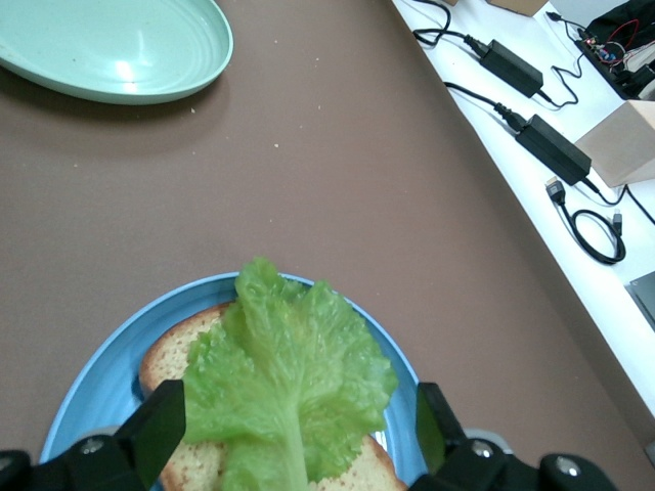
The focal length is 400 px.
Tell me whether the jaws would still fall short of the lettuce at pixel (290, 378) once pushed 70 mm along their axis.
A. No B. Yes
A. No
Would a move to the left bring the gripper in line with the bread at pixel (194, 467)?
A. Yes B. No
A. Yes
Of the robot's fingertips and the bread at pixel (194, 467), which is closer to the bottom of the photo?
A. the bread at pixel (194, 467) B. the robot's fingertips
A. the bread at pixel (194, 467)
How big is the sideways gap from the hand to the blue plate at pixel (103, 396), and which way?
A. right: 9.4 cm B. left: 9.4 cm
B. left: 9.4 cm
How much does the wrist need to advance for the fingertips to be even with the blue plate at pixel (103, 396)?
1.8 cm
